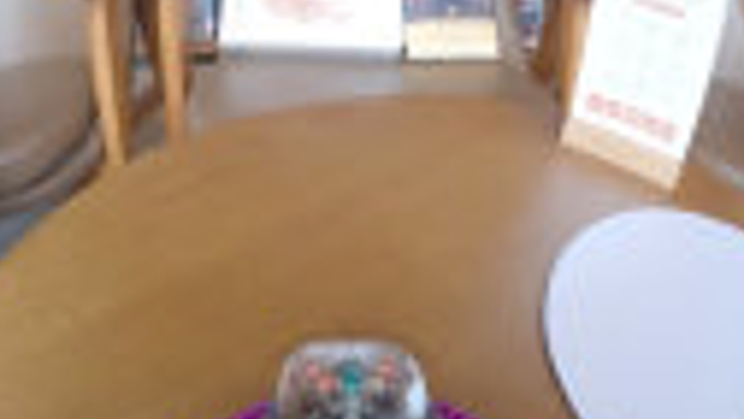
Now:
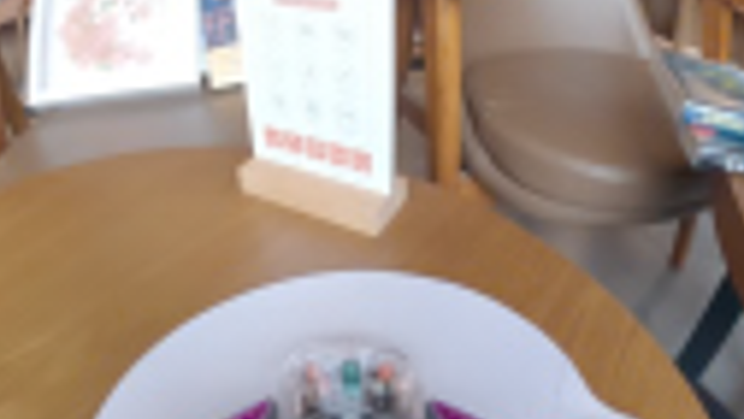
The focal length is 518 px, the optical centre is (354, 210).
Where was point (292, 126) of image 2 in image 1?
[616, 96]
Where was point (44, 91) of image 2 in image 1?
[236, 32]
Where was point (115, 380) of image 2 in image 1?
[536, 271]
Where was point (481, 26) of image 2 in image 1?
hidden
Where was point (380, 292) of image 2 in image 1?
[693, 225]
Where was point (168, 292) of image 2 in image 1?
[544, 208]
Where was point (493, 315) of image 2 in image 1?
out of view
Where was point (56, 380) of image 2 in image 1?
[478, 270]
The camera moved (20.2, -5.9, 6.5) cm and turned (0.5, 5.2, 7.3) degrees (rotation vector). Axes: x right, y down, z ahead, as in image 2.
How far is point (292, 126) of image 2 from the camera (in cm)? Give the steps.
Match in image 1: (616, 96)
Lens distortion: too large to triangulate
Depth ≈ 32.3 cm
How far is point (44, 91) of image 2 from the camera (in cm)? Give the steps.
Match in image 1: (236, 32)
Lens distortion: too large to triangulate
Depth ≈ 72.1 cm
